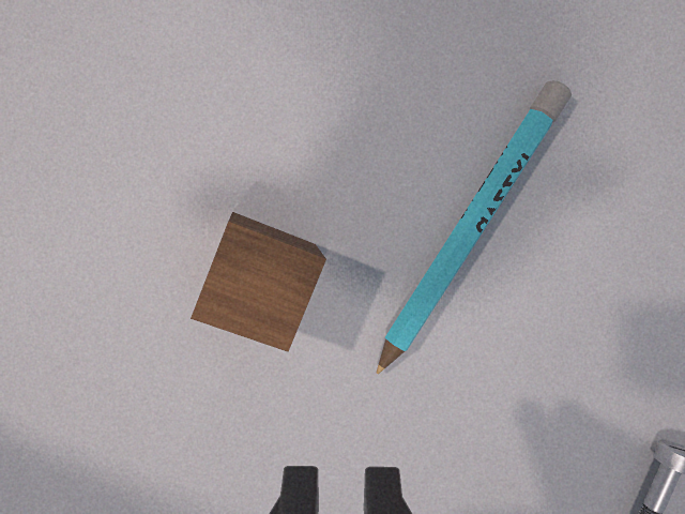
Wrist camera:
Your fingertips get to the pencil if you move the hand 1.8 inches to the right, 0.0 inches up and 4.4 inches forward.
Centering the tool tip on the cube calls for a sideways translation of 1.0 inches to the left.
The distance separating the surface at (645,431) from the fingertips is 7.5 inches.
